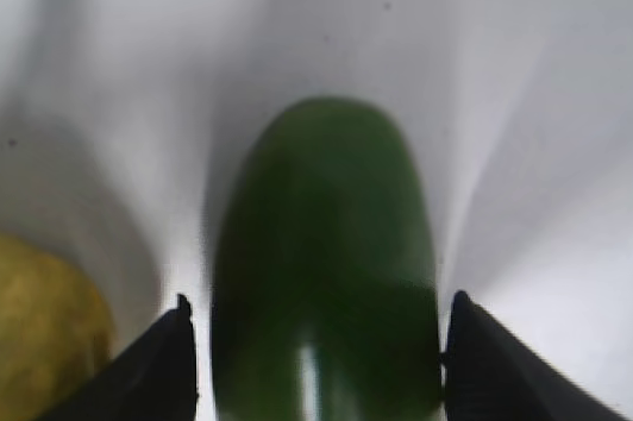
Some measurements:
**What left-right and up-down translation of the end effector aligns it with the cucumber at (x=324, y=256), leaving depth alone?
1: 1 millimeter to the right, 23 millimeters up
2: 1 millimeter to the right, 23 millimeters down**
1

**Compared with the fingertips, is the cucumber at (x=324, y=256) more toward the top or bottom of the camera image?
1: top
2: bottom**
1

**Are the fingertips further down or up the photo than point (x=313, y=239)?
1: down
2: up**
1

